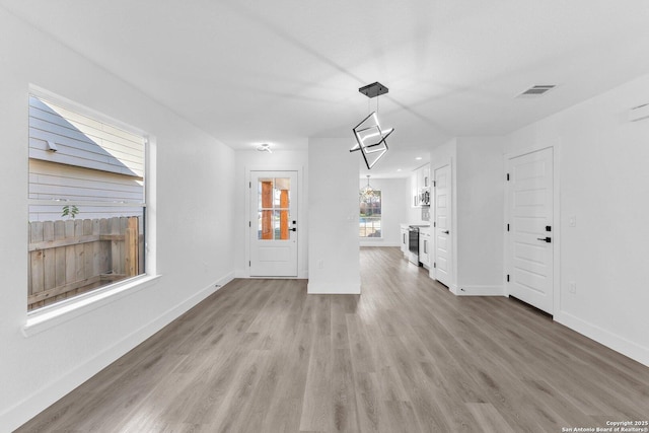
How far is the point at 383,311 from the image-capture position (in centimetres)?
371

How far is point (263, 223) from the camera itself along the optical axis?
5527mm

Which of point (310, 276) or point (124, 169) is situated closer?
point (124, 169)

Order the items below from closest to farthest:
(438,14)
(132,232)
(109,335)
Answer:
(438,14) → (109,335) → (132,232)

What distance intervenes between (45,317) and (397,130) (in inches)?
166

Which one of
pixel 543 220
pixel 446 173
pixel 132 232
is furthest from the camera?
pixel 446 173

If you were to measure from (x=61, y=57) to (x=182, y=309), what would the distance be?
9.28 feet

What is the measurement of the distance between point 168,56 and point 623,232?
4360 millimetres

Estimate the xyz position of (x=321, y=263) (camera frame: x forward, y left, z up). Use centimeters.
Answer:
(453, 4, -76)

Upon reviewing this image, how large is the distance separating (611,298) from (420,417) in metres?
2.49

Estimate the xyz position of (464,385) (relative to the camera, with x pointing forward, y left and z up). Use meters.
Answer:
(2.12, -1.07, -1.29)

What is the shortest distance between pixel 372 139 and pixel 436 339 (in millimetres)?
3126

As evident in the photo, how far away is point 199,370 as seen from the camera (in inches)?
91.2

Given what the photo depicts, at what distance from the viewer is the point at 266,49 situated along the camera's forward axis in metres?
2.06

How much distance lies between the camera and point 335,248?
4.52 meters

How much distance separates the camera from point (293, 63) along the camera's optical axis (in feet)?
7.36

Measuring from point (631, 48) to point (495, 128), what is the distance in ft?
6.52

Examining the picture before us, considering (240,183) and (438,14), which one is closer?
(438,14)

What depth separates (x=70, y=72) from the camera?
6.84ft

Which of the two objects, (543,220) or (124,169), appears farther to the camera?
(543,220)

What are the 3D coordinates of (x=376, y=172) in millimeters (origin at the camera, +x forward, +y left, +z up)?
(8758, -1645, 1373)

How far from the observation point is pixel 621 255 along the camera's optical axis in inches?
106

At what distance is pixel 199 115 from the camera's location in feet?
11.5
